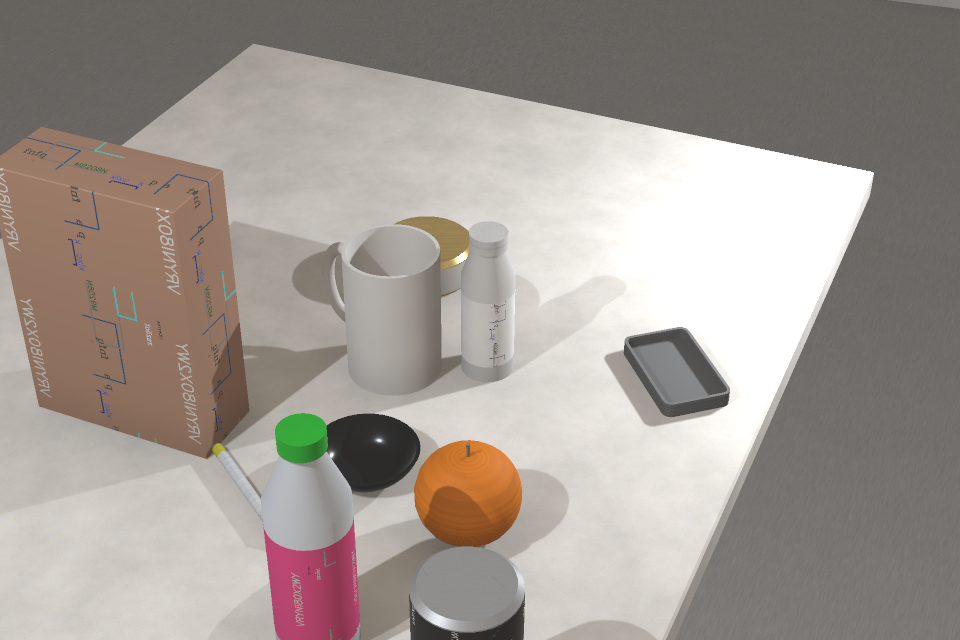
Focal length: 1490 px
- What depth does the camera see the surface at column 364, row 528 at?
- 41.5 inches
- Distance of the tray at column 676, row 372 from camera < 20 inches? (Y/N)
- N
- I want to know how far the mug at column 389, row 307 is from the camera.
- 44.3 inches
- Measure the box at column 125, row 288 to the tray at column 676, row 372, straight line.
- 17.2 inches
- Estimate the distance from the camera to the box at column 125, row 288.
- 41.1 inches
